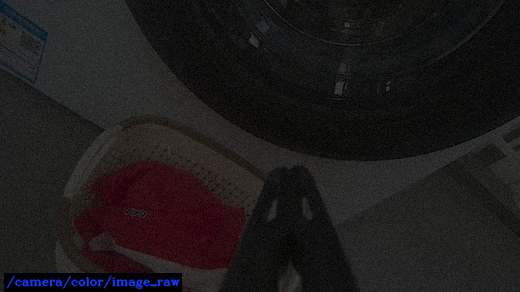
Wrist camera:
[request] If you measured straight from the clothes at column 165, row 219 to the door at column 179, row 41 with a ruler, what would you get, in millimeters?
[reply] 201
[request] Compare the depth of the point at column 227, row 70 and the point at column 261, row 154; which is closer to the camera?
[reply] point at column 227, row 70
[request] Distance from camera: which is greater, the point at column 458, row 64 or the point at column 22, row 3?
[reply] point at column 22, row 3
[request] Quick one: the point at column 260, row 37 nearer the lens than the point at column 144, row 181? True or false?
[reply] true
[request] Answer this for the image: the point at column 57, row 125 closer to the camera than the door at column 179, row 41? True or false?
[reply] false
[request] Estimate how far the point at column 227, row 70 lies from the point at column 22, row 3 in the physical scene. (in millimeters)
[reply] 271
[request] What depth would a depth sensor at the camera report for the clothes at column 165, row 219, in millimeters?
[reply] 402
